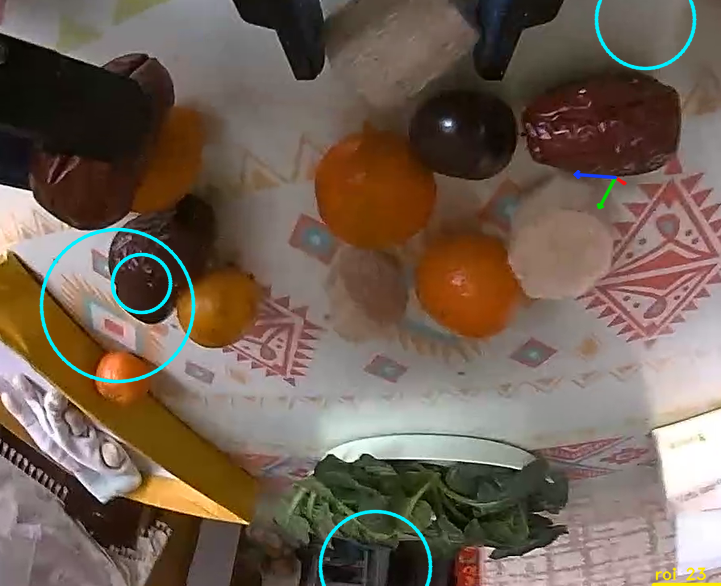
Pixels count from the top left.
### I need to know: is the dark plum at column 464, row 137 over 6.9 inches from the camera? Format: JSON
{"estimate": false}

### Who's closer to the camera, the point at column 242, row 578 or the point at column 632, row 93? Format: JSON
{"estimate": "point at column 632, row 93"}

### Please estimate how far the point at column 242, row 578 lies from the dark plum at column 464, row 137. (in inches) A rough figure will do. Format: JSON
{"estimate_in": 137}

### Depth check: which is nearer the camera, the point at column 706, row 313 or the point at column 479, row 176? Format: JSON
{"estimate": "point at column 479, row 176"}

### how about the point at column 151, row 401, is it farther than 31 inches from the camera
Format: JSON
{"estimate": false}

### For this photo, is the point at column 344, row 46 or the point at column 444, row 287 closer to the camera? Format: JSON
{"estimate": "point at column 344, row 46"}

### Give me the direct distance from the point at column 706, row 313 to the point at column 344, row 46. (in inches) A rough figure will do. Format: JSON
{"estimate_in": 8}

